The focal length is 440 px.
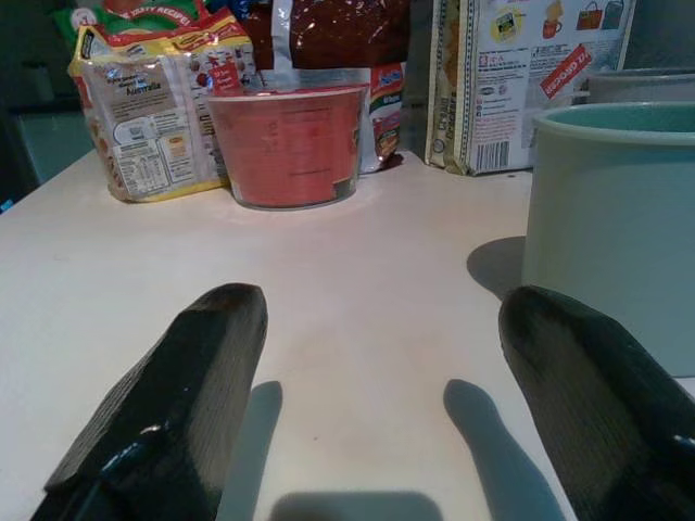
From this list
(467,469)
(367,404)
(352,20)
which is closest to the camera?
(467,469)

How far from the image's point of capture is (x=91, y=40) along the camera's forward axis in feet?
1.105

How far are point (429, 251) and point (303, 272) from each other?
2.86 inches

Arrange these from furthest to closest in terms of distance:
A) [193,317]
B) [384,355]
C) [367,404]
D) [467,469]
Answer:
[384,355] > [367,404] > [467,469] > [193,317]

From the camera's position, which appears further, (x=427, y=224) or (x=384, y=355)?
(x=427, y=224)

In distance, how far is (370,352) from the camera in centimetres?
16.7

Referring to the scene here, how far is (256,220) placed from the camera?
31.7 centimetres

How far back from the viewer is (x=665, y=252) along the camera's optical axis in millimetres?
129

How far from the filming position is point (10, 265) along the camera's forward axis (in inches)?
10.27

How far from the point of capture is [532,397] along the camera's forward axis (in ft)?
0.299

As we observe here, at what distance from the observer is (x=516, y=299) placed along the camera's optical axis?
0.098 m

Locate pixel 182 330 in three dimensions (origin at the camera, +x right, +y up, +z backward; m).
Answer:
(-0.030, -0.013, -0.078)

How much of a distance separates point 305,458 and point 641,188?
12.2cm

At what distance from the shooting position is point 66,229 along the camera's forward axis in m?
0.319

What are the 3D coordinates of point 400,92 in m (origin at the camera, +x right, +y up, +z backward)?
(0.045, 0.157, -0.416)

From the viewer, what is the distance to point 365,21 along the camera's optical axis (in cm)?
37.7

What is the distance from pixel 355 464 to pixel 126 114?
331 mm

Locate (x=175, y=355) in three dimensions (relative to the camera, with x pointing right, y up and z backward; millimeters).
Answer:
(-28, -15, -70)

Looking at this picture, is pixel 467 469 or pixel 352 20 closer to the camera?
pixel 467 469

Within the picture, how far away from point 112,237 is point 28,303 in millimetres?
92

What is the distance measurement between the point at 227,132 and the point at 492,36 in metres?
0.212

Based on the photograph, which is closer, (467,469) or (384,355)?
(467,469)

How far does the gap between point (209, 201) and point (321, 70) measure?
0.153 metres
